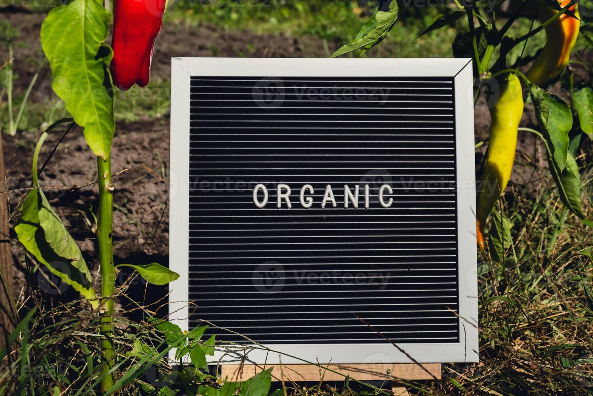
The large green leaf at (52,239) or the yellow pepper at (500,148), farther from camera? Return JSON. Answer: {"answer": "yellow pepper"}
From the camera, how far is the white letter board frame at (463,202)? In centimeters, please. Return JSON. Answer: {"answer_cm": 65.0}
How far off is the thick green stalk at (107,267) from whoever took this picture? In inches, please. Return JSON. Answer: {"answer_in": 23.9}
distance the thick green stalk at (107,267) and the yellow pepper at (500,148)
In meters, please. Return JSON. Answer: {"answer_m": 0.411}
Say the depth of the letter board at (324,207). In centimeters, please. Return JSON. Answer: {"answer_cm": 64.9}
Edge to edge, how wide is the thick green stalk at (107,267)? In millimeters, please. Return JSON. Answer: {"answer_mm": 11}
